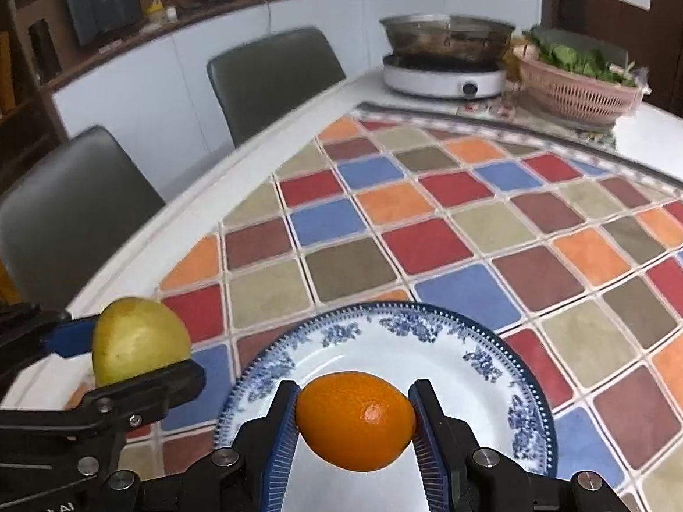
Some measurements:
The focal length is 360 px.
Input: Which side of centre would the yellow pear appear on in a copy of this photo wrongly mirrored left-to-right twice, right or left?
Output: left
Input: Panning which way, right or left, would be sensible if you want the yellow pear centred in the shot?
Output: left
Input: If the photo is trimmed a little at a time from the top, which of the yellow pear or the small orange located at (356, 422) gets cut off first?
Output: the yellow pear
